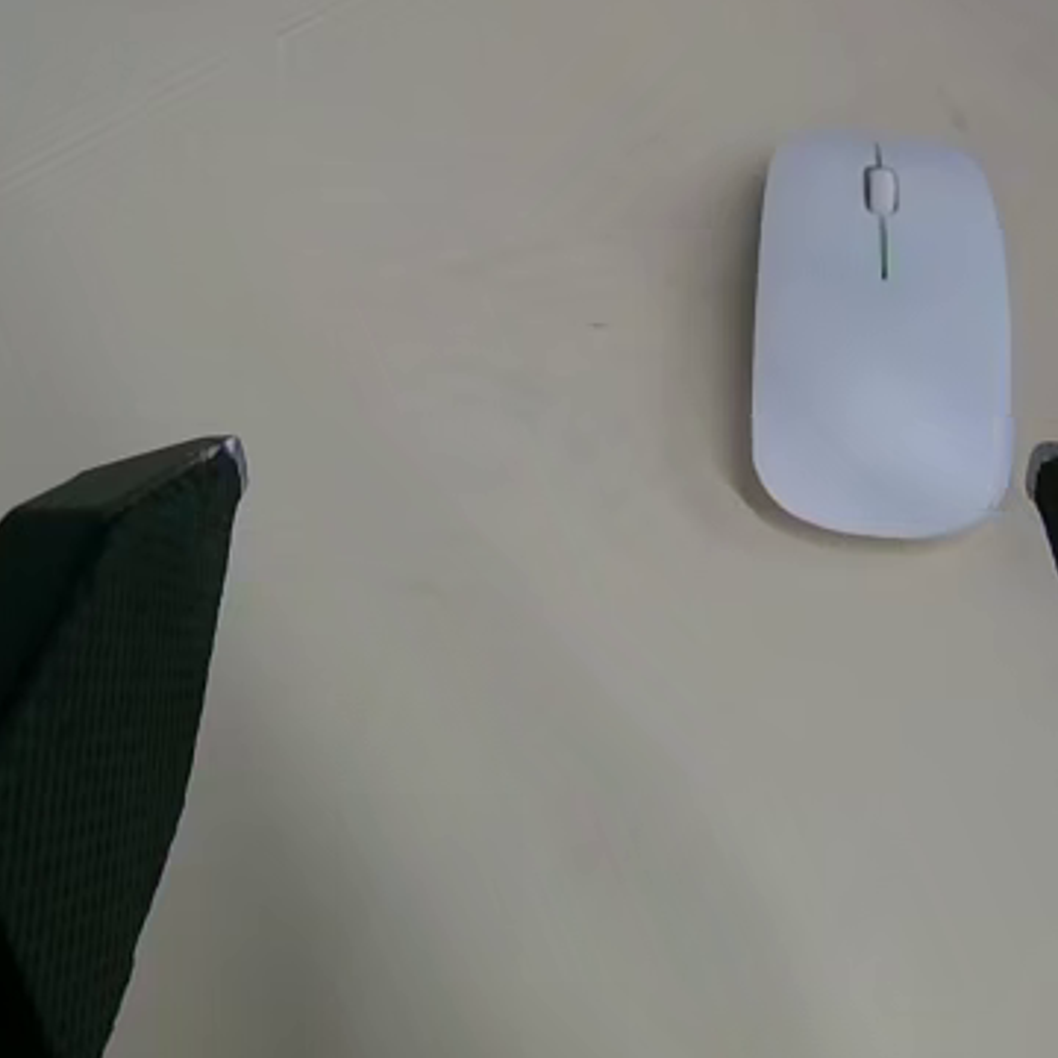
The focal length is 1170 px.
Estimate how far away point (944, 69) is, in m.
0.323
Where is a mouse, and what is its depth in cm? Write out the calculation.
Location: (883, 339)
Edges: (753, 336), (1009, 336)
Size in the image = 1009 − 753 = 256 px
Real size ≈ 5.6 cm
Distance from the camera = focal length × real size / size in the image = 1170 × 5.6 / 256 = 25.6 cm
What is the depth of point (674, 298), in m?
0.290
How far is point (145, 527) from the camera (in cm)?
8.0
